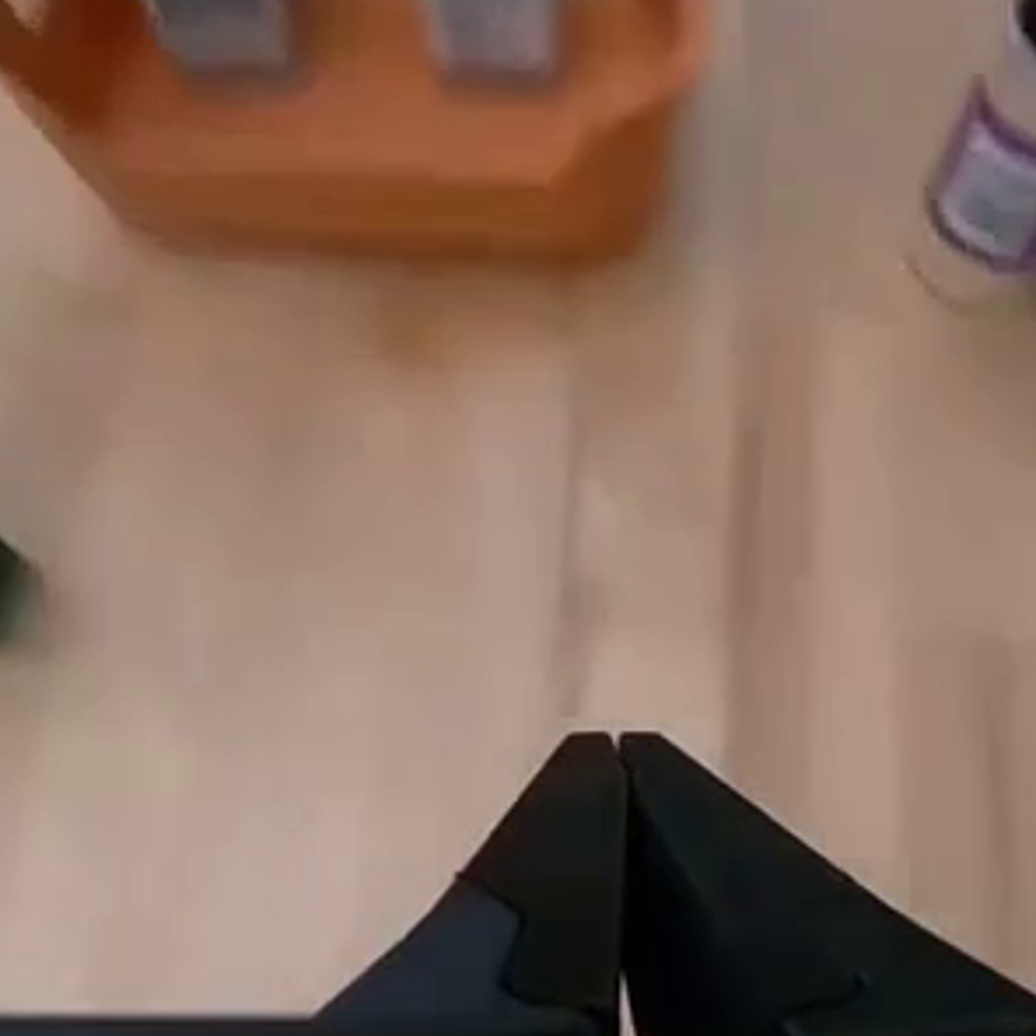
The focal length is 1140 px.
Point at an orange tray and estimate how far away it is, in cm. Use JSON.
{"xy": [362, 159], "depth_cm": 31.9}
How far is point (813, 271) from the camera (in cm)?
35.2
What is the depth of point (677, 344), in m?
0.345
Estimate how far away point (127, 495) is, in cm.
33.8
